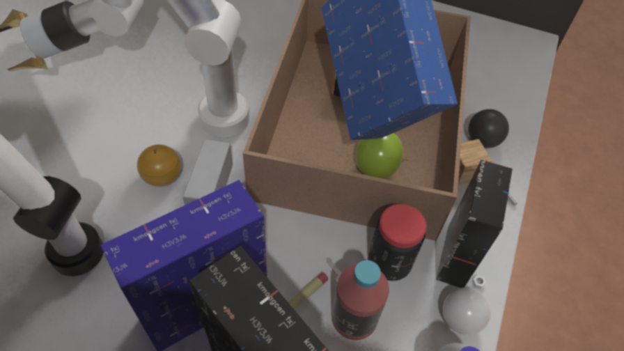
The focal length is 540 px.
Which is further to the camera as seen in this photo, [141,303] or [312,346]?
[141,303]

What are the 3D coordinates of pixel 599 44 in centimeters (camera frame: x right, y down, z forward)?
(128.5, -58.7, 239.8)

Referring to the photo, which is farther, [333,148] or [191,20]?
[333,148]

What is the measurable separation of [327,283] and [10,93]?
66.4 cm

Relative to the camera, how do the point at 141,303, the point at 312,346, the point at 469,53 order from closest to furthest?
1. the point at 312,346
2. the point at 141,303
3. the point at 469,53

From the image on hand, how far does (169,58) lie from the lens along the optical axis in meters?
1.030

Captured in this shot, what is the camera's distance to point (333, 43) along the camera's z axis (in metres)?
0.803

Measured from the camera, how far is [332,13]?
799 mm

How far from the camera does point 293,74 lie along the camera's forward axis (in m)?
0.999

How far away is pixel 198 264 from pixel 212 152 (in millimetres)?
273

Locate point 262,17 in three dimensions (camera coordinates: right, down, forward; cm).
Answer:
(-10.2, -33.0, 111.5)

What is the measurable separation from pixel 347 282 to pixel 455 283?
204 mm

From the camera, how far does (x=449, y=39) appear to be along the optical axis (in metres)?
0.996

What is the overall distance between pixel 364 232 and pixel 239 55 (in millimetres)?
450

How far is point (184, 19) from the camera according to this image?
74.8 centimetres

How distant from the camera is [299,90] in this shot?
39.00 inches

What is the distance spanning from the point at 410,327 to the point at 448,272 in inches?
3.68

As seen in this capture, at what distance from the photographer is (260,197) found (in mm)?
831

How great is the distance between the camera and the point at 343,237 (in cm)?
81.5

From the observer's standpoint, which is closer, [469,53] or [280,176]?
[280,176]

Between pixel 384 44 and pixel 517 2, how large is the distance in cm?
53.9

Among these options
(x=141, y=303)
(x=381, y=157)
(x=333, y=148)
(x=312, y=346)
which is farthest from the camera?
(x=333, y=148)

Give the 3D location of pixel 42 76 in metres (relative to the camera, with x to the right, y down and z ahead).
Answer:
(-0.496, -0.181, 0.985)
